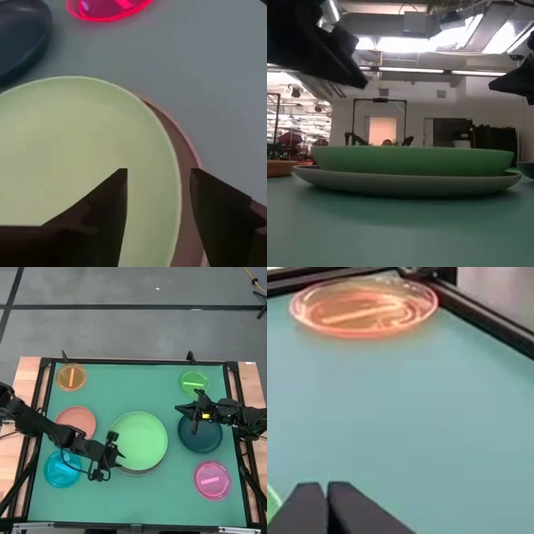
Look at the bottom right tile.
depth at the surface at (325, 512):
9 centimetres
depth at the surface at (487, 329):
62 centimetres
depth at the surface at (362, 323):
60 centimetres
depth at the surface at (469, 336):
61 centimetres
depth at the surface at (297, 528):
8 centimetres
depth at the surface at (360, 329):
59 centimetres
